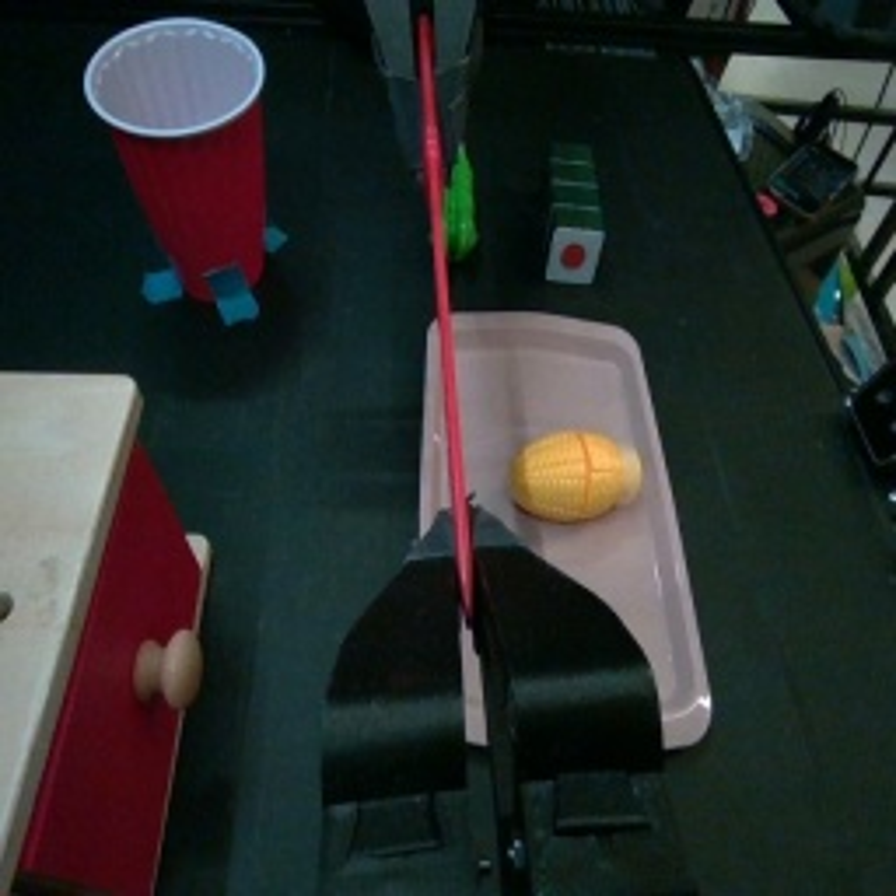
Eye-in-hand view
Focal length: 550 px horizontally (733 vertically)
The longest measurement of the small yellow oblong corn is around 7.8 centimeters.
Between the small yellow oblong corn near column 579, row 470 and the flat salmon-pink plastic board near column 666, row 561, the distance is 6.8 centimeters.
